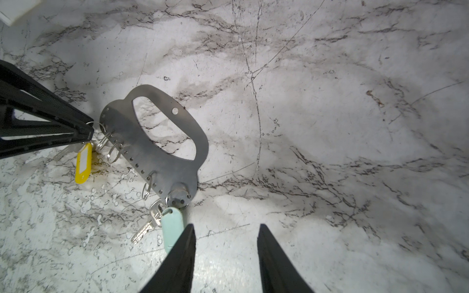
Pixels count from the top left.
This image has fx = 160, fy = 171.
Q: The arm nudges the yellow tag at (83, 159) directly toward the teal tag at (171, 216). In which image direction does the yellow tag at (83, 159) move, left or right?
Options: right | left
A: right
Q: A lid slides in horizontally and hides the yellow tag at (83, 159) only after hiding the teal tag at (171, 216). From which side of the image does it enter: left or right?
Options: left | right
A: right
